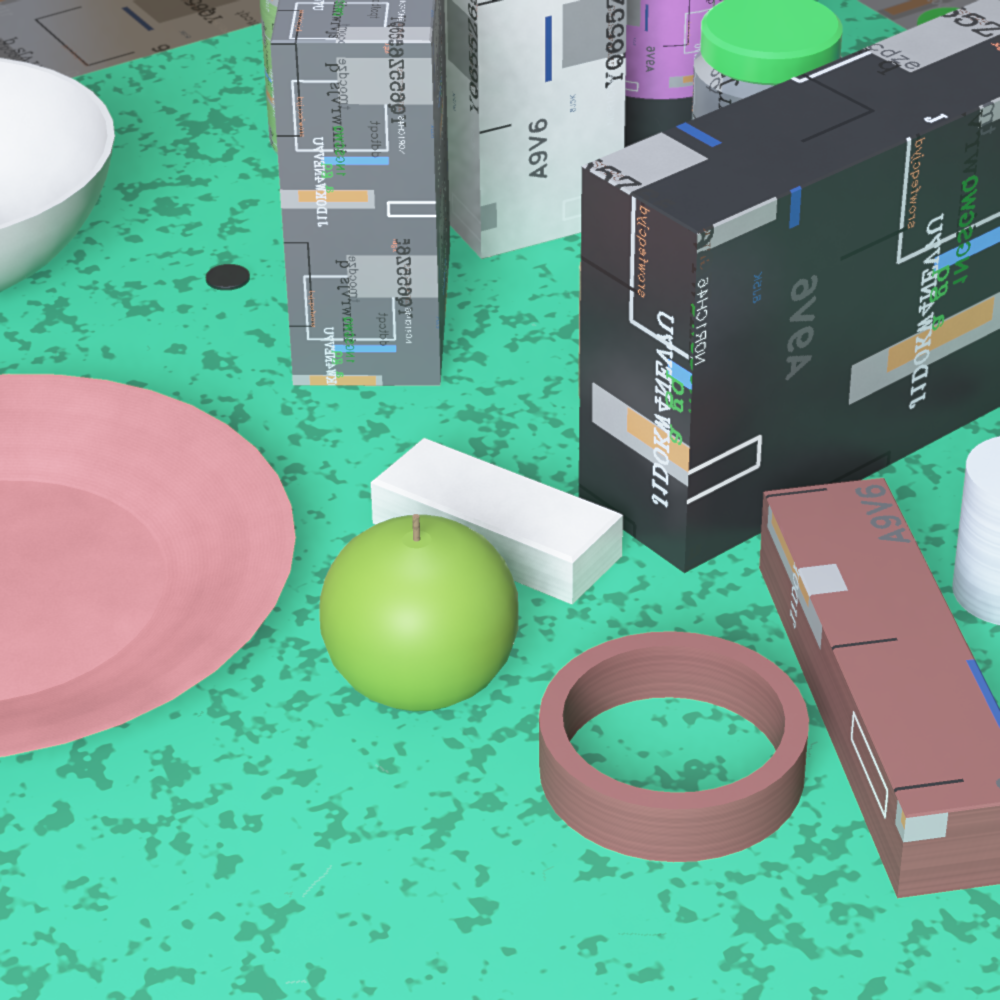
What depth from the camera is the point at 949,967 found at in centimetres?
86.5

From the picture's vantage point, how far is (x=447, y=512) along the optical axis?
1.027 metres

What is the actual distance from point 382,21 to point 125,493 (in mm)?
209

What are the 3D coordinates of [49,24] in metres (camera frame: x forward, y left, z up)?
(3.417, 0.567, 0.599)

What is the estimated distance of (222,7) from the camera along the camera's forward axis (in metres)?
3.451

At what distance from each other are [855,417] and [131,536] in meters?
0.284

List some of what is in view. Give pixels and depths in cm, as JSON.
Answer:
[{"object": "coin", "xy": [227, 277], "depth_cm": 120.0}, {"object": "block", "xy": [508, 513], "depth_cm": 102.4}]

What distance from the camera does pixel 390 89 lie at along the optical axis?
1.050 m

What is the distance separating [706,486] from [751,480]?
0.081 feet

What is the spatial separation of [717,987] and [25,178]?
56.6 cm

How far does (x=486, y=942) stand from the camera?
0.876 metres

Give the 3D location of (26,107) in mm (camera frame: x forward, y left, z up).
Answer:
(1245, 217, 180)

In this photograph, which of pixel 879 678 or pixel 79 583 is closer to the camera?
pixel 879 678

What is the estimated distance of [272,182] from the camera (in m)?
1.271

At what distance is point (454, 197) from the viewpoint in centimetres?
122.2

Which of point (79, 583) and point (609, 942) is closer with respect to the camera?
point (609, 942)

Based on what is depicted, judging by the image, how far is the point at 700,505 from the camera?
1015mm
